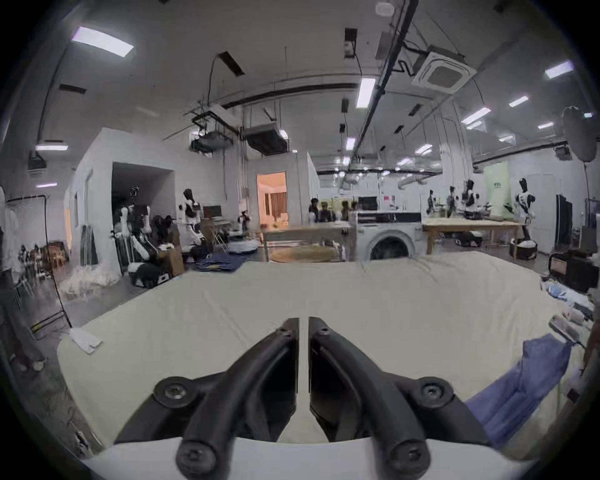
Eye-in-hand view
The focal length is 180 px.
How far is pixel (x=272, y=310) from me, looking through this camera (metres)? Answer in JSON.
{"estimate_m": 0.53}

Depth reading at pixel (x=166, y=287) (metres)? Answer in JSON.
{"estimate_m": 0.66}

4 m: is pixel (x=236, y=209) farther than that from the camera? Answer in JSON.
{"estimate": true}

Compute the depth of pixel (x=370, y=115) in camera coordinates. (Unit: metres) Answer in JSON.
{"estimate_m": 4.14}

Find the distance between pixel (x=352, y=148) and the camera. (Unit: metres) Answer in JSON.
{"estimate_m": 6.68}

